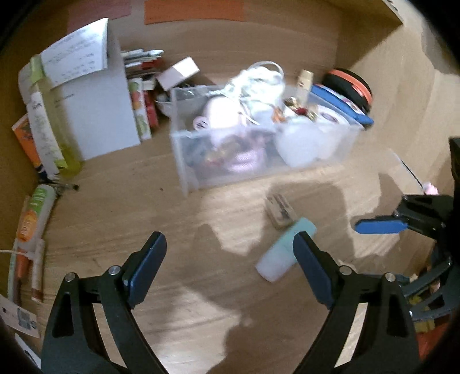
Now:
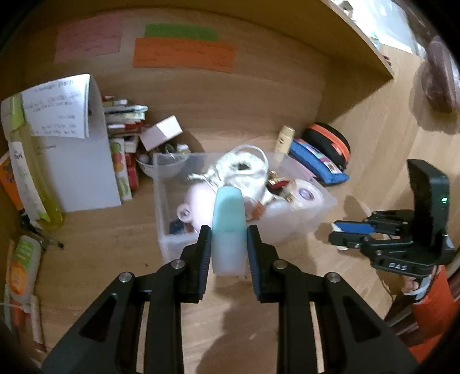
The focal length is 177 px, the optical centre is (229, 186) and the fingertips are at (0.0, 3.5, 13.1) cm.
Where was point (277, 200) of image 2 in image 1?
[300, 117]
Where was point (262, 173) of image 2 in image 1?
[279, 80]
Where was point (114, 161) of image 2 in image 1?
[132, 99]
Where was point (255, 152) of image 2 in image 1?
[272, 68]
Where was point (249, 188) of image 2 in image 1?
[267, 94]
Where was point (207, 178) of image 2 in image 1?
[224, 93]
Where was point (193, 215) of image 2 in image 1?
[210, 125]
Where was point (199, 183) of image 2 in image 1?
[216, 97]
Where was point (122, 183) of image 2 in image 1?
[141, 121]
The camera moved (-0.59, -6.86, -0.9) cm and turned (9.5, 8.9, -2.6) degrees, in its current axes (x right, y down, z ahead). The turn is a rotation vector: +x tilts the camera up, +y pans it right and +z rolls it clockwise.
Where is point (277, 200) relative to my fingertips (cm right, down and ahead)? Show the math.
In image 1: (300, 117)
Lens distortion: too large to triangulate
Depth ≈ 23.0 cm
Right of the camera ≈ 6.5 cm
Down from the camera ≈ 2.0 cm
From the fingertips = (right, down, depth) - fingertips = (6.5, 2.0, 23.0) - (0.0, 3.5, 13.1) = (6.5, -1.5, 9.9) cm
Between the fingers? no
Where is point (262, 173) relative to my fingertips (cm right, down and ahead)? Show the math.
In image 1: (279, 80)
Lens distortion: too large to triangulate
Depth ≈ 19.2 cm
Right of the camera = (x - centre x) · depth / focal length = (262 - 229) · 19.2 / 177 = 3.6 cm
Down from the camera = (y - centre y) · depth / focal length = (173 - 186) · 19.2 / 177 = -1.4 cm
From the fingertips = (right, down, depth) - fingertips = (3.6, -1.4, 19.2) - (0.0, 3.5, 13.1) = (3.6, -4.9, 6.1) cm
Between the fingers? no
